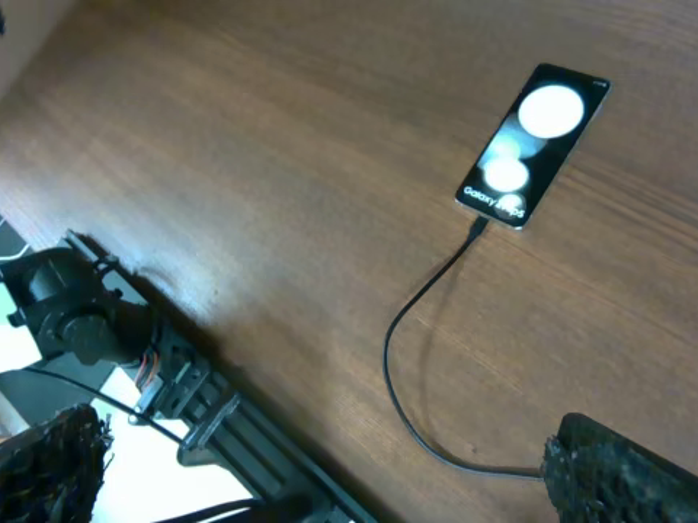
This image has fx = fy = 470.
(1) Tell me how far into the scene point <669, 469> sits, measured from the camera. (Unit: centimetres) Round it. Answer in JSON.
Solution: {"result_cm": 7}
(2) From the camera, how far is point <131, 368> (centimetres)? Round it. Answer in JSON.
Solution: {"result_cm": 47}
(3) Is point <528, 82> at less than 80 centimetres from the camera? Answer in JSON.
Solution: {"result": true}
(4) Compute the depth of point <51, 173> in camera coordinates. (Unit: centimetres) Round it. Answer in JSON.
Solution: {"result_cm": 66}
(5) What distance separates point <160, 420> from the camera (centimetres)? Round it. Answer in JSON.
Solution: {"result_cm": 47}
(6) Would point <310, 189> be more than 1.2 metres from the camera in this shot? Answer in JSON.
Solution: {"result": false}
